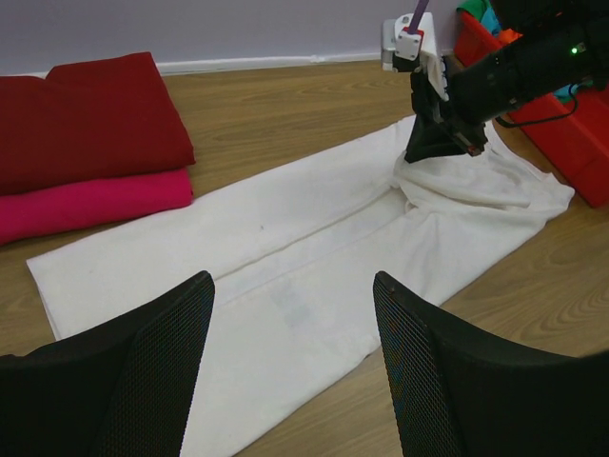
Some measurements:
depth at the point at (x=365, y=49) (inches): 27
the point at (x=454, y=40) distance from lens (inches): 29
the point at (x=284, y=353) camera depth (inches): 14
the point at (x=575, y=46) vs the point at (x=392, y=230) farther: point at (x=392, y=230)
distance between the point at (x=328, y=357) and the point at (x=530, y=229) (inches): 14
